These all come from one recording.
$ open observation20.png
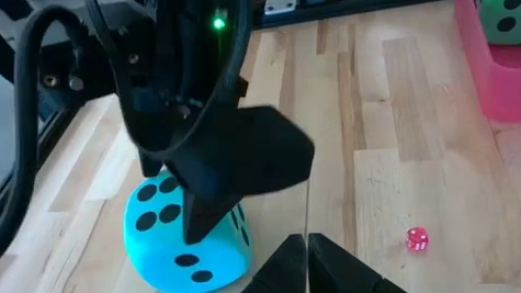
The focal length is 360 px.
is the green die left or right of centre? right
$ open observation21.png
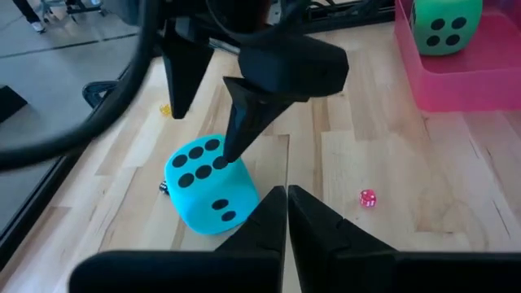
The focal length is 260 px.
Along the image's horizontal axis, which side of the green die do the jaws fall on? left
